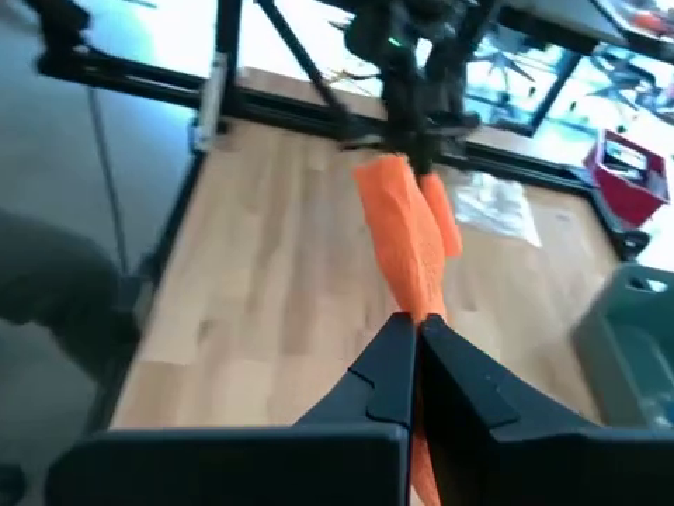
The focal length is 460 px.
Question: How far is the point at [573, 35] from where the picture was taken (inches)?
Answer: Roughly 39.3 in.

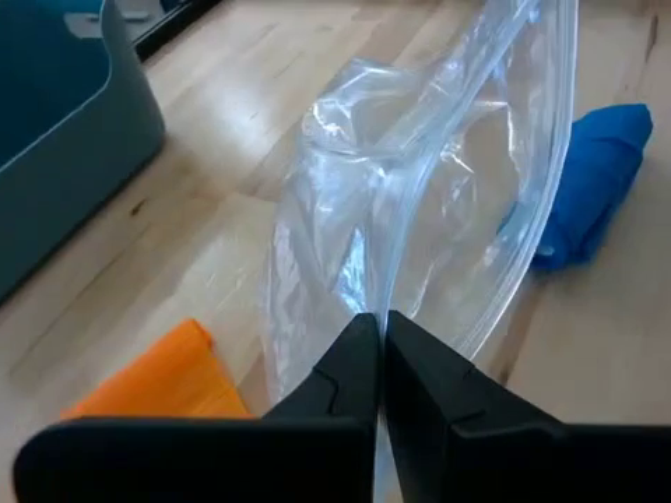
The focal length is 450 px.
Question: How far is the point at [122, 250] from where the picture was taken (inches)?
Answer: Roughly 12.8 in.

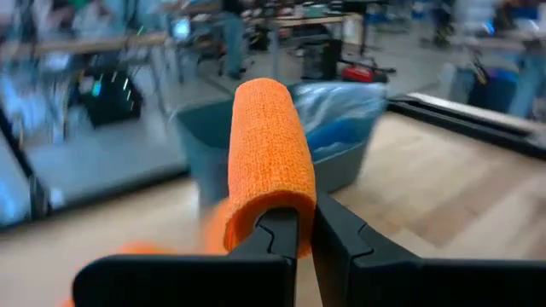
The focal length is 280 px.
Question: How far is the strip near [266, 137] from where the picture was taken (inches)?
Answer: Roughly 4.3 in.

